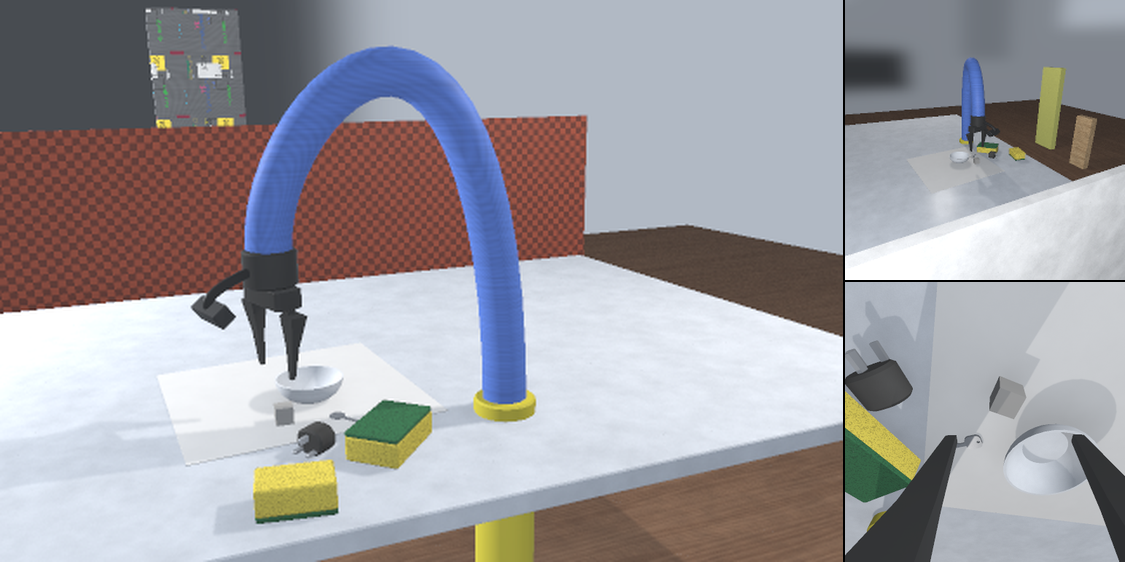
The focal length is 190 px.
Prompt: What distance separates the surface at <859, 351> from the camera?
Response: 0.18 meters

Prompt: Does the cube at <1007, 398> fall at a range of less than 0.07 meters from the camera?
Response: No

Prompt: Along the viewing direction, how far away is the surface at <995, 307>?
Response: 0.15 meters

Prompt: What's the spatial distance between the cube at <1007, 398> and the plug at <877, 380>?
Response: 0.10 meters

Prompt: As seen in the photo, which lies farther from the camera: the plug at <877, 380> or the key at <971, 441>?
Response: The key

Prompt: Would you say the sponge at <859, 450> or the bowl at <1045, 460> is farther from the camera?
Response: The bowl

Prompt: Which of the surface at <874, 477> and the surface at <993, 381> is at the greater distance from the camera?
Response: The surface at <874, 477>

